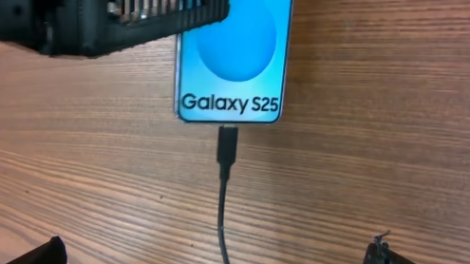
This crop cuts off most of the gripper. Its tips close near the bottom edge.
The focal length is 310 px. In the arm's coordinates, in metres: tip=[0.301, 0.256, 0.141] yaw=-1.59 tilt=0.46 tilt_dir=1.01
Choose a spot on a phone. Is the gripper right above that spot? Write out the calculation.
Phone: pixel (231, 63)
Going straight down, the gripper lands at: (295, 155)
Error right in the picture ≈ -0.029 m
Error up in the picture ≈ 0.063 m
Picture right, in the arm's axes = (cos(yaw), sin(yaw)) = (cos(-1.59), sin(-1.59)) = (-0.019, -1.000)
Picture up, in the arm's axes = (-sin(yaw), cos(yaw)) = (1.000, -0.019)
Move = error right × picture right + error up × picture up = -0.029 × (-0.019, -1.000) + 0.063 × (1.000, -0.019) = (0.064, 0.028) m
Goal = tip + move = (0.301, 0.256) + (0.064, 0.028) = (0.365, 0.284) m
Distance to move = √(0.064² + 0.028²) = 0.070 m
Lined up (within 0.02 m)? 0.070 ≥ 0.02, so no
